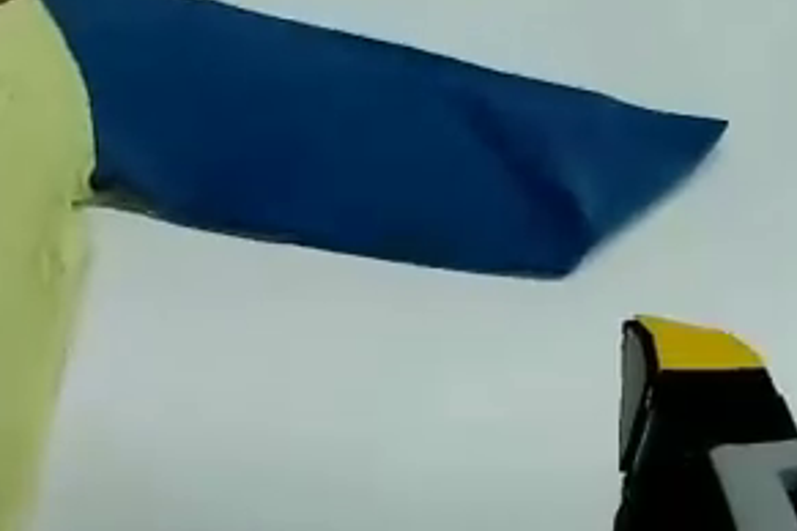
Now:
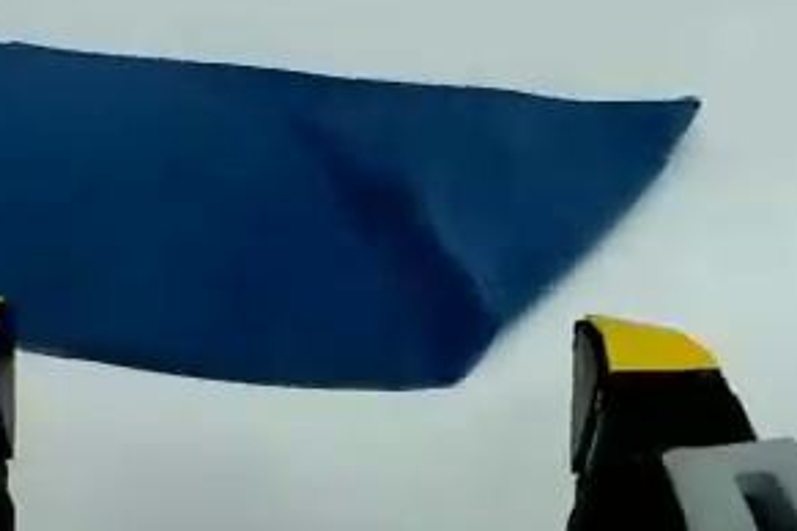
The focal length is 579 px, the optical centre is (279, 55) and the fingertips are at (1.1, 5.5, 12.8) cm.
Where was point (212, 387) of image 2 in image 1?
[344, 275]
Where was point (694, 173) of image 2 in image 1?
[714, 177]
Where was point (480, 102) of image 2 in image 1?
[574, 98]
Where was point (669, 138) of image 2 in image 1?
[699, 146]
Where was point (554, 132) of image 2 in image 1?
[621, 129]
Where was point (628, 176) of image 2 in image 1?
[668, 167]
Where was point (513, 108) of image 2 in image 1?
[596, 105]
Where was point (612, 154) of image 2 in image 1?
[658, 150]
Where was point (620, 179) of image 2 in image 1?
[662, 168]
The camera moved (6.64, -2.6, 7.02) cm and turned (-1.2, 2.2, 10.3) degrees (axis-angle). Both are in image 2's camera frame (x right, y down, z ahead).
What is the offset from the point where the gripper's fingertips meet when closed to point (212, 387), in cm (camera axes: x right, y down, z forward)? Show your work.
In image 1: (344, 275)
Lens distortion: too large to triangulate
Depth ≈ 14.7 cm
Right of the camera ≈ -1.9 cm
Down from the camera ≈ 9.6 cm
From the fingertips = (right, down, depth) - fingertips = (-1.9, 9.6, 14.7) - (1.1, 5.5, 12.8) = (-3.0, 4.1, 1.9) cm
Between the fingers? no
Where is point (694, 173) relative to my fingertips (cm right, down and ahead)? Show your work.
In image 1: (714, 177)
Lens distortion: too large to triangulate
Depth ≈ 15.8 cm
Right of the camera ≈ 14.2 cm
Down from the camera ≈ 4.1 cm
From the fingertips = (right, down, depth) - fingertips = (14.2, 4.1, 15.8) - (1.1, 5.5, 12.8) = (13.1, -1.4, 3.0) cm
Between the fingers? no
